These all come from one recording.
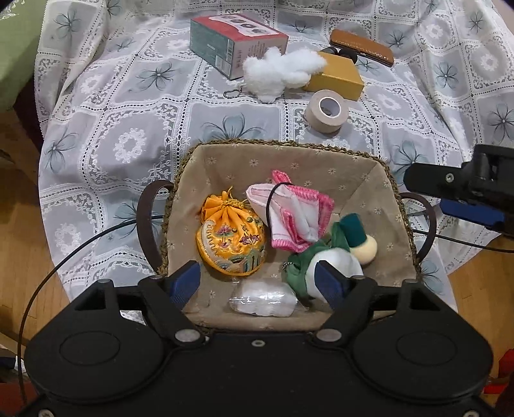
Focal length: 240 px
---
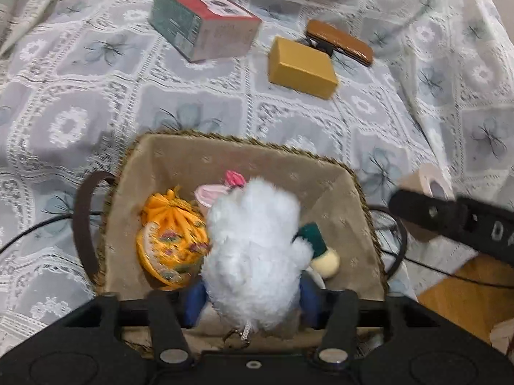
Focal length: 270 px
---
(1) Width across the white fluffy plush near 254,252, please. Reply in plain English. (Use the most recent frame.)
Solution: Around 53 mm across.
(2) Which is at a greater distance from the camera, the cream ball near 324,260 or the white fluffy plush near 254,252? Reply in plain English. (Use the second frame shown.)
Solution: The cream ball, I'd say.
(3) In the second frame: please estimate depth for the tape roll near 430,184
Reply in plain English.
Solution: It's roughly 140 mm from the lens.
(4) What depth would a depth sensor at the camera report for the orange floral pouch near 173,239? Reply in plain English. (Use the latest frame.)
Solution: Close to 210 mm.
